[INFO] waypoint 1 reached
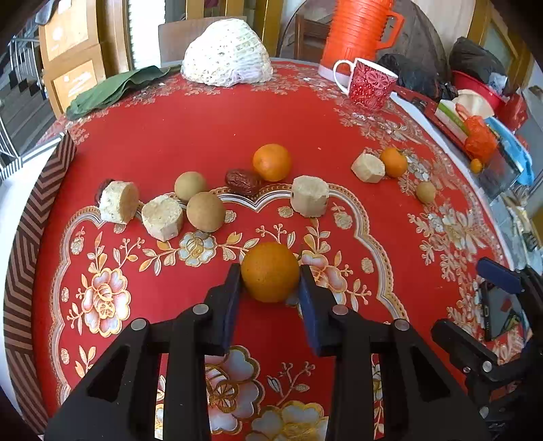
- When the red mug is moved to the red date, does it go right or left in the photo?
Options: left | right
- left
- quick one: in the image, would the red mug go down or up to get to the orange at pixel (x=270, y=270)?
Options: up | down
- down
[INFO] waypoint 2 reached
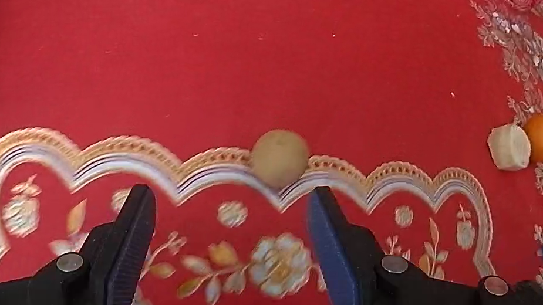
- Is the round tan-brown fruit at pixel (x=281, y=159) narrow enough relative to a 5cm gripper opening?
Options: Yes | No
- Yes
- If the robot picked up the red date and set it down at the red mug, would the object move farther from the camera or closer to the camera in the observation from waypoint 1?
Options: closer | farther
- farther
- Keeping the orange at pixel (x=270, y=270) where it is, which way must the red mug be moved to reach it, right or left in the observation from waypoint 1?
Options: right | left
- left
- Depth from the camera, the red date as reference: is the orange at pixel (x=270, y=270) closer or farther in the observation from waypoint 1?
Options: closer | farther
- closer
